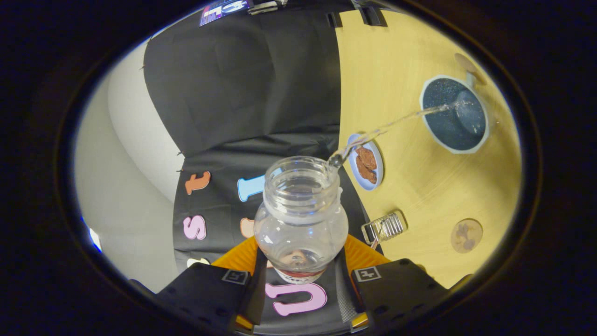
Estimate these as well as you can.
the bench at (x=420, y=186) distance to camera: 235 millimeters.
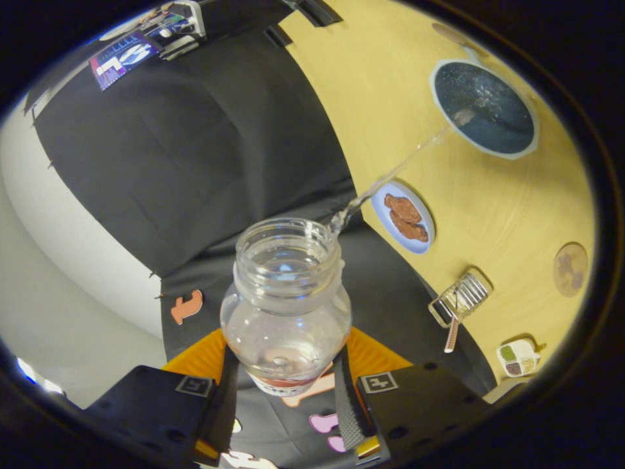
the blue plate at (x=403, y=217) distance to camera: 428 millimeters.
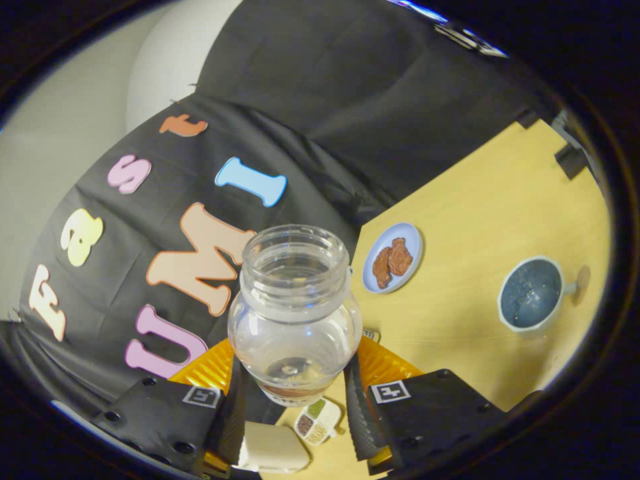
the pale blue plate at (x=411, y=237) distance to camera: 482 millimeters.
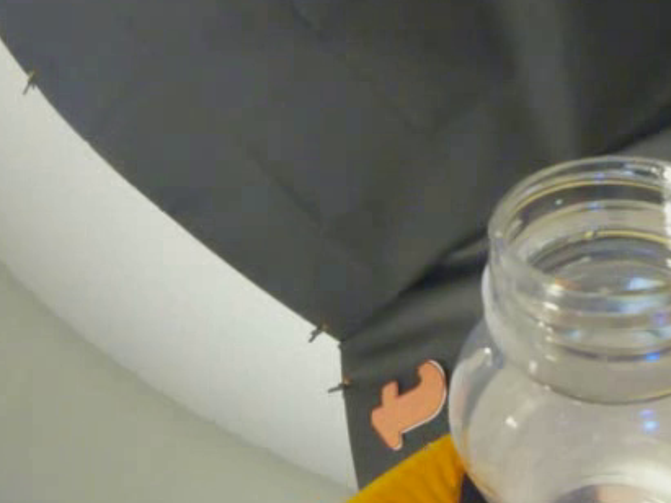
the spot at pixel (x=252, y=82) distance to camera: 1085 millimeters.
